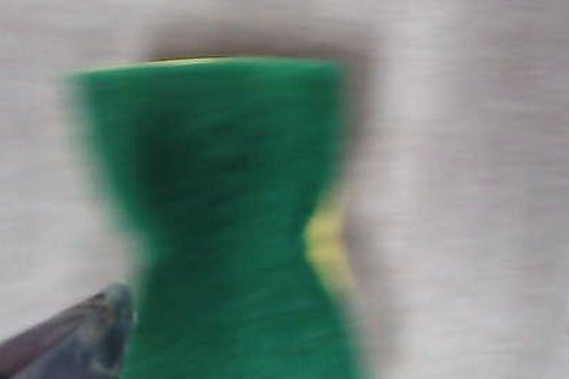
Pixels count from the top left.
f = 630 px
**Question:** To get the tool pointing straight at the sponge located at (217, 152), which way do I go and by how much (centimetres)? Answer in JSON. Use signs: + is right and down.
**Answer:** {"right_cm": -3.3, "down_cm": -2.3}

**Question:** How far ahead of the fingertips is the sponge, measured along the gripper's pointing direction (centimetres)? Answer in JSON.
**Answer:** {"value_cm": 3.0}

